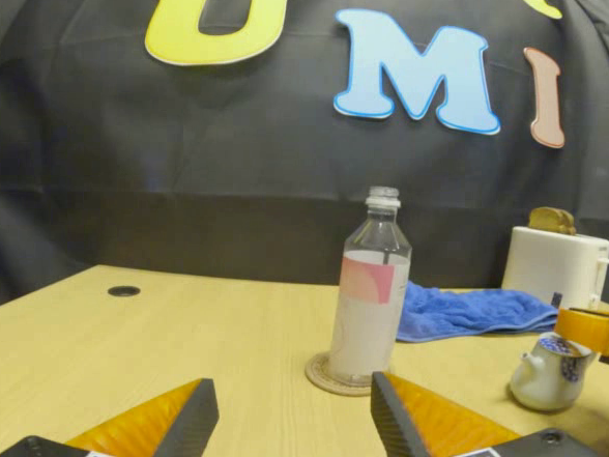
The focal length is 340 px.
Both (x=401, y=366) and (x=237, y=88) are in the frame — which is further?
(x=237, y=88)

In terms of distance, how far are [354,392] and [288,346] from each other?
0.433ft

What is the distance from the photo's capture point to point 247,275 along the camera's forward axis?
2.251ft

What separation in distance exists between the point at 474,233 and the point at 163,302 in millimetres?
694

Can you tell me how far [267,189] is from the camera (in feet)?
2.156

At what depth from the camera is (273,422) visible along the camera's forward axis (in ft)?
0.779

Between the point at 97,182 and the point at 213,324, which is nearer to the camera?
the point at 213,324

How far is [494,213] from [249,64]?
685 mm

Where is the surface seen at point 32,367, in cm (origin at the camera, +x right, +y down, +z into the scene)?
(-28.5, 16.6, 23.1)

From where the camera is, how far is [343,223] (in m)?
0.681

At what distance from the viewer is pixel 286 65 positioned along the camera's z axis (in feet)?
2.065

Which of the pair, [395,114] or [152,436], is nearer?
[152,436]

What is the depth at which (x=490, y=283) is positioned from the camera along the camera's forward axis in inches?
29.48

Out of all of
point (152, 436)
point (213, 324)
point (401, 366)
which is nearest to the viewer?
point (152, 436)

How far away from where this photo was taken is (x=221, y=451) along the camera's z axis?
7.46 inches

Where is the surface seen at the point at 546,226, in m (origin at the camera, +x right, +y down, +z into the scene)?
(0.613, -0.011, 0.676)

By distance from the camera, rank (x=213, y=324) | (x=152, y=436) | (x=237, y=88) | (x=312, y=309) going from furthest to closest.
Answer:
(x=237, y=88), (x=312, y=309), (x=213, y=324), (x=152, y=436)

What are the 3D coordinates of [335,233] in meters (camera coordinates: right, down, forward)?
(0.063, 0.012, 0.682)

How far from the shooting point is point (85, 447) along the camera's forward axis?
0.065m

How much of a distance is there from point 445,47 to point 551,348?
757mm

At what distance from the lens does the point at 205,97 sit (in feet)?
2.036

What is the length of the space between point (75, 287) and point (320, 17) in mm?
842

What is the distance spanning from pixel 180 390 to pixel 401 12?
899 mm
